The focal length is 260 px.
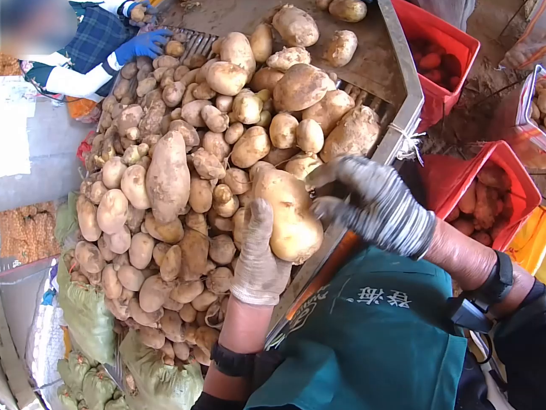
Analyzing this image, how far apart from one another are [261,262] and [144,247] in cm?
35.8

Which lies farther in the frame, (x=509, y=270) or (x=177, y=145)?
(x=177, y=145)

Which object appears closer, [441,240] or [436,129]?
[441,240]

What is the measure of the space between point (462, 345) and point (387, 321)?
9.2 cm

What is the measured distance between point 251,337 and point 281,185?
0.189 metres

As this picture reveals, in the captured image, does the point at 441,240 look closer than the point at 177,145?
Yes

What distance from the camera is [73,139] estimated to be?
184.8cm

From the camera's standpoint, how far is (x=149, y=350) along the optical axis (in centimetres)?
66.0

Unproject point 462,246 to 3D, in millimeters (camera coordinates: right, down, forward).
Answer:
(195, 42, 214)

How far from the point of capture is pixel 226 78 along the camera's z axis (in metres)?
0.421

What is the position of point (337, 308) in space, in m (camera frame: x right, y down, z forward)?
(0.077, 0.127, 0.292)

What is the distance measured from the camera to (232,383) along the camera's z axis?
276 mm

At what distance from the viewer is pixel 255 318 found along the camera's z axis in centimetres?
29.6

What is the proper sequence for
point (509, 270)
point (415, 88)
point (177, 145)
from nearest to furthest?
point (509, 270)
point (415, 88)
point (177, 145)

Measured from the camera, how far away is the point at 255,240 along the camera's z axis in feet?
0.879

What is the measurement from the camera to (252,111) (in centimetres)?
44.0

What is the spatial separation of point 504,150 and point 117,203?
80.7 centimetres

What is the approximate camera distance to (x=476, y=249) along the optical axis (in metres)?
0.213

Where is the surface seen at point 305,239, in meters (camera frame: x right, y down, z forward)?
(0.035, 0.037, 0.275)

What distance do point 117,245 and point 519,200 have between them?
3.371 ft

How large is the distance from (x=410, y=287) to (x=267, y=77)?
1.463 ft

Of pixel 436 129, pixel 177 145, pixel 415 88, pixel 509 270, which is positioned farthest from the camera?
pixel 436 129

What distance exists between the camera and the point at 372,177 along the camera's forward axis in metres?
0.230
